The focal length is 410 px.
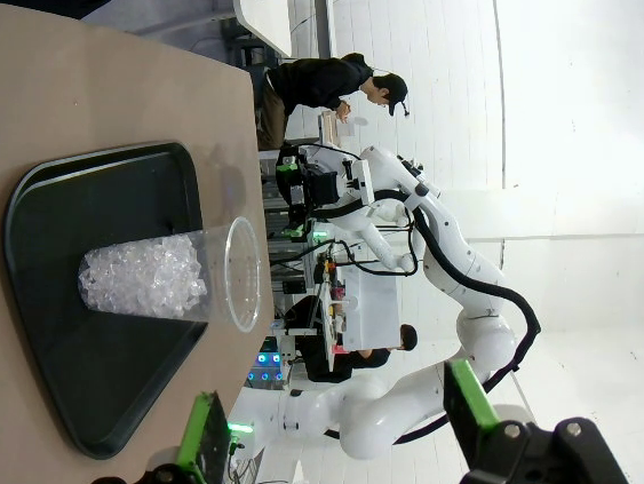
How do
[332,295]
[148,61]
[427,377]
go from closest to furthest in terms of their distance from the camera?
[148,61] < [427,377] < [332,295]

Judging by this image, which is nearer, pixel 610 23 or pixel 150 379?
pixel 150 379

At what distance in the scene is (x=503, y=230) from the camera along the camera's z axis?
3.884 metres

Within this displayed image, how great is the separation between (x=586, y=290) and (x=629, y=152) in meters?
1.561

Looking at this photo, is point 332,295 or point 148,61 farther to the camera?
point 332,295

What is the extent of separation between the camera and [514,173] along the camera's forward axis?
3.725 metres

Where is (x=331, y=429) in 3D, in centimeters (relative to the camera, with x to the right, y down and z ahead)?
(2.1, 44.1, 90.1)

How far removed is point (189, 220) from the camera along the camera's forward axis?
1.810 ft

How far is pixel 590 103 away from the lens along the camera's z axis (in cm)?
338.8

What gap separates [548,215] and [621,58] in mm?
1949

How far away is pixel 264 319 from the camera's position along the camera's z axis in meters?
0.941

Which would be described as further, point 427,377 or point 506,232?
point 506,232

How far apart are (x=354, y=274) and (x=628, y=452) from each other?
2518mm

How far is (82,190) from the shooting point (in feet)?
1.081

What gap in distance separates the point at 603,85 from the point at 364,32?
2.492 meters

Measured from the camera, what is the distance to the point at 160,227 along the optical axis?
47.9cm

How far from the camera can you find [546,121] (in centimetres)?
353.7

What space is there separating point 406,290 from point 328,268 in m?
1.741

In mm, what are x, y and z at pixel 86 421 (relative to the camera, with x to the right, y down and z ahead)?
(-218, 160, 309)

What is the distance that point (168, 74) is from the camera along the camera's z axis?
485 millimetres

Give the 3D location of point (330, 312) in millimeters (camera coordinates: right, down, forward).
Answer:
(54, 482, 2772)

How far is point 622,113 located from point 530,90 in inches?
42.84

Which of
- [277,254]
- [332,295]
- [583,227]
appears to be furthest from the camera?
[583,227]
